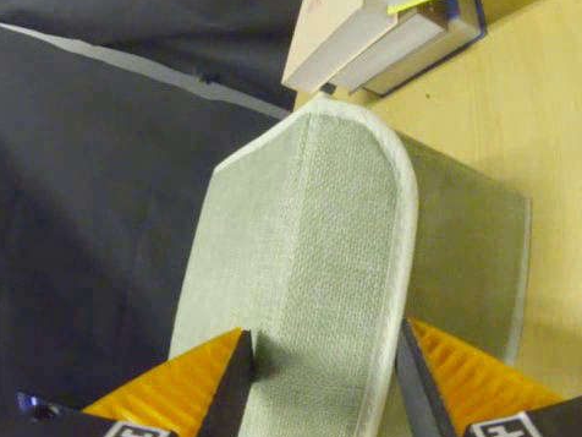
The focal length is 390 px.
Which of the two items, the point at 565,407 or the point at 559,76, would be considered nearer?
the point at 565,407

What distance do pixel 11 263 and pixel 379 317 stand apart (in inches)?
41.47

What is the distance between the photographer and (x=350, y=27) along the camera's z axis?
1.035 feet

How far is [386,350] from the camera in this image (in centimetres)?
12.5

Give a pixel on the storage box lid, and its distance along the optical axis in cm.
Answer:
(308, 307), 13.1 cm

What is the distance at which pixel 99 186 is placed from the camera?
2.975ft

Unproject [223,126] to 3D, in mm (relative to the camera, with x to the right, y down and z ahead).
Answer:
(-179, -268, 987)

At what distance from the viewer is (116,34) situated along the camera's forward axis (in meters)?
0.810

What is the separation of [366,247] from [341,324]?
0.103 feet

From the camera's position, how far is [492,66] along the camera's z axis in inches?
11.48

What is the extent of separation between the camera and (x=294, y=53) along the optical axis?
41.5cm

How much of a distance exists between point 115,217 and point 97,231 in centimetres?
6.7

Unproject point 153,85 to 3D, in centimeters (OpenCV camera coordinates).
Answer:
(-36.3, -38.1, 91.9)

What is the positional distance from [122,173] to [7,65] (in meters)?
0.496

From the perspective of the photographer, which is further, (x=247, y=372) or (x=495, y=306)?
(x=495, y=306)

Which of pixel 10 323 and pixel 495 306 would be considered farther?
pixel 10 323

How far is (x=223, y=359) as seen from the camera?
0.117 metres

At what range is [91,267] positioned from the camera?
36.21 inches
